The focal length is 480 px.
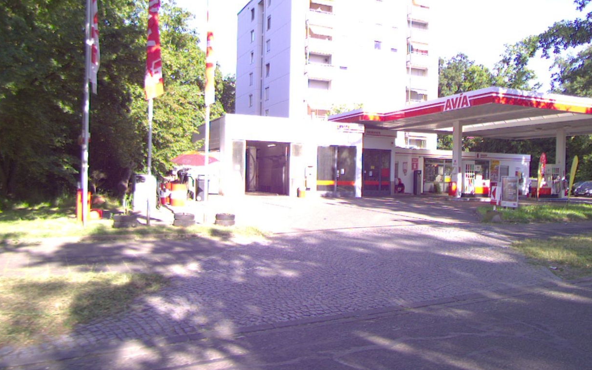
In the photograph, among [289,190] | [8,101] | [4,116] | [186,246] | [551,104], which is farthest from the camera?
[289,190]

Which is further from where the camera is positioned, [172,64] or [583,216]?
[583,216]

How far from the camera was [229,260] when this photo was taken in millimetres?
8853

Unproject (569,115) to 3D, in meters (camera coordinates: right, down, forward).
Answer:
(16.31, -4.02, 28.53)

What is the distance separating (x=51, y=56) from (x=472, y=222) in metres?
13.7

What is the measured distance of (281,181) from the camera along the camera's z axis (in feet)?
100

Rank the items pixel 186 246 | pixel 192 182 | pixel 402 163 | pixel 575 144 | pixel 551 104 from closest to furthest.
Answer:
1. pixel 186 246
2. pixel 192 182
3. pixel 551 104
4. pixel 402 163
5. pixel 575 144

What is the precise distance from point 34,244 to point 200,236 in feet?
11.3

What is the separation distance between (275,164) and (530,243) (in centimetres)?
2103

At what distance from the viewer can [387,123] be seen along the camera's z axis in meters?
33.5

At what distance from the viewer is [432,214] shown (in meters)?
18.2

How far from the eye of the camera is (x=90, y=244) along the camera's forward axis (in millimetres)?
9931

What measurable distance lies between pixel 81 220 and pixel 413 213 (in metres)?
11.9

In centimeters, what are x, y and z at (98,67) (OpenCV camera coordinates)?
(-543, -310, 1305)

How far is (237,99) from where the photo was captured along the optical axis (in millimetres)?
68212

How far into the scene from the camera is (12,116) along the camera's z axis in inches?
594

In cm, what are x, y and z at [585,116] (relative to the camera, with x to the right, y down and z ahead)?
(1698, -387, 2804)

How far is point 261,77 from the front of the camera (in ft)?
194

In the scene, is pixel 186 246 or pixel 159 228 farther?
pixel 159 228

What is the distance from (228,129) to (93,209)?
42.9 feet

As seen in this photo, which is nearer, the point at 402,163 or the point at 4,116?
the point at 4,116

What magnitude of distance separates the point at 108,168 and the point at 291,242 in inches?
536

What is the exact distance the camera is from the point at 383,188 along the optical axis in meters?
33.2
